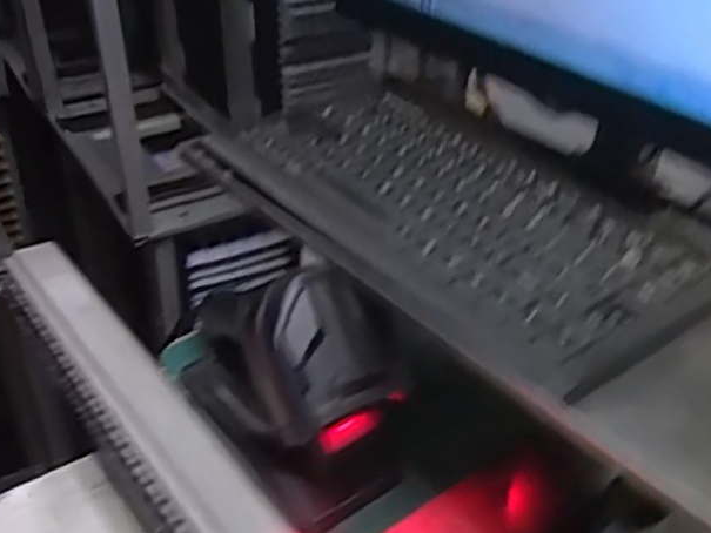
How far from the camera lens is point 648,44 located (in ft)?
1.286

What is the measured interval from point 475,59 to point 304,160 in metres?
0.210

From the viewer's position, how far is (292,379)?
40.7 centimetres

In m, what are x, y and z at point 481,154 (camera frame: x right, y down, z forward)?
(0.076, -0.068, 0.496)

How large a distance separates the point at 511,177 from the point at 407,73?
176 mm

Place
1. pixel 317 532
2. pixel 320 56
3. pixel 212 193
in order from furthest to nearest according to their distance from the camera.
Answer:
pixel 212 193, pixel 320 56, pixel 317 532

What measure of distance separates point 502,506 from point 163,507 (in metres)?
0.201

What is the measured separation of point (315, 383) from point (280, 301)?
4.5cm

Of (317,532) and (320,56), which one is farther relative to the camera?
(320,56)

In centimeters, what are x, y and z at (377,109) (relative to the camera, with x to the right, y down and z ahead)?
(1.5, -10.3, 54.0)

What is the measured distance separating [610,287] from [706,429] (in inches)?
3.23

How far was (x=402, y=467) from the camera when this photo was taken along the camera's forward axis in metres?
0.481

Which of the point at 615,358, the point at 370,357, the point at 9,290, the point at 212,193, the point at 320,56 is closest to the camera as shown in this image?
the point at 615,358

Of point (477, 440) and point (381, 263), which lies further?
point (477, 440)

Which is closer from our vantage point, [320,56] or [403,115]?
[403,115]

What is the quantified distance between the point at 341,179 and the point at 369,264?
6.9cm

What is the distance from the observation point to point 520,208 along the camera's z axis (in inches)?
17.82

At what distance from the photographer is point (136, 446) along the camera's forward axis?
1.712 feet

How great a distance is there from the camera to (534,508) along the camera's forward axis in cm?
46.4

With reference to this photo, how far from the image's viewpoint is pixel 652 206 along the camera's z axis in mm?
462

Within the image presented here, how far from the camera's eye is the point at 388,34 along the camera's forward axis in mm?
595

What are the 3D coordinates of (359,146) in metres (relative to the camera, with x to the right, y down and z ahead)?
(0.002, -0.074, 0.500)

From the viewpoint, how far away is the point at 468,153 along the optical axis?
49.7cm
